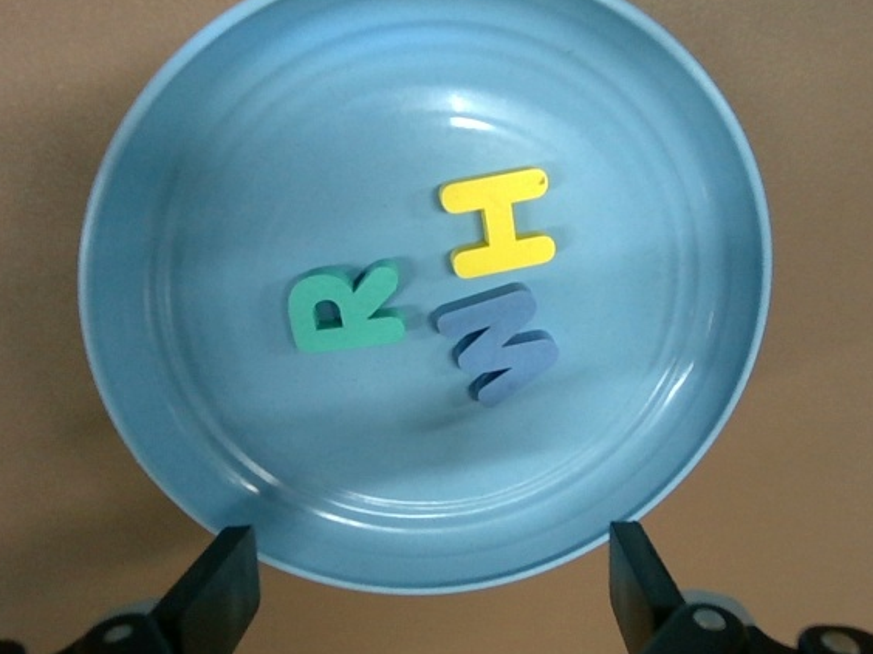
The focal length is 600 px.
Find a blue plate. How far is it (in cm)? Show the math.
Location: (208, 139)
Endpoints: (79, 272), (771, 272)
Span in the image = 771 - 79 = 692 px
Physical span ≈ 19.2 cm
Distance = focal length × physical span / span in the image = 600 × 19.2 / 692 = 16.6 cm
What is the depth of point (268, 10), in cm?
13.7
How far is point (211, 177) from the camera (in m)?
0.165
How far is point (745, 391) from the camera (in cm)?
22.8
